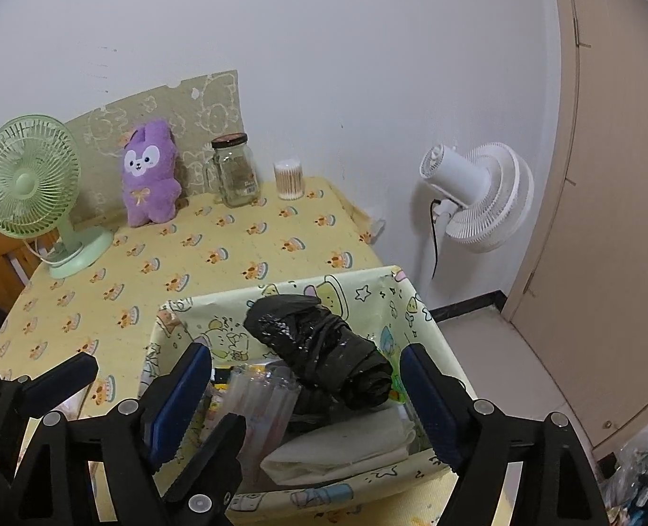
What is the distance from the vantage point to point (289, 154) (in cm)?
64.4

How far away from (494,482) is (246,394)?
15.3 centimetres

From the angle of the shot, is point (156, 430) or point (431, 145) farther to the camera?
point (431, 145)

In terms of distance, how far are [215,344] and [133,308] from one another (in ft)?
0.65

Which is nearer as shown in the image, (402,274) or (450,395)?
(450,395)

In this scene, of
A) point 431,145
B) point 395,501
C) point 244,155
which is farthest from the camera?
point 431,145

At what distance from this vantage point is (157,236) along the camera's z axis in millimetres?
487

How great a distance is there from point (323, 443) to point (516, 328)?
1.36 meters

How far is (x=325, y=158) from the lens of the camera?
0.67 metres

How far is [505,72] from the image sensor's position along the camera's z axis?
1.965ft

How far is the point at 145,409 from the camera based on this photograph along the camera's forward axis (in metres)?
0.07

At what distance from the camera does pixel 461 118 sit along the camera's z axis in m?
0.68

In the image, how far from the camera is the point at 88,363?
0.11 meters

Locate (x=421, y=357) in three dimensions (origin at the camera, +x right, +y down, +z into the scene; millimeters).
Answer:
(37, 36, 102)

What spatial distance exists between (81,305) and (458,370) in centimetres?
49.5

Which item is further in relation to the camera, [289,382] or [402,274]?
[402,274]

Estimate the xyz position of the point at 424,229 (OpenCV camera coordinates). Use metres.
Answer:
(0.316, -0.105, 0.871)

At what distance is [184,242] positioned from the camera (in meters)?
0.46

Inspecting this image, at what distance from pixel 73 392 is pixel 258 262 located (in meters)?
0.32

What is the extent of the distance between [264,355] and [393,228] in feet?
2.21

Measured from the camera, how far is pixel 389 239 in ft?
2.82

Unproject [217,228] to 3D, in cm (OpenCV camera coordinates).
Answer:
(-18.8, -6.2, 49.3)

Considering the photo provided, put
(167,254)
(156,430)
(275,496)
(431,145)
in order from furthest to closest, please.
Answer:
(431,145) → (167,254) → (275,496) → (156,430)
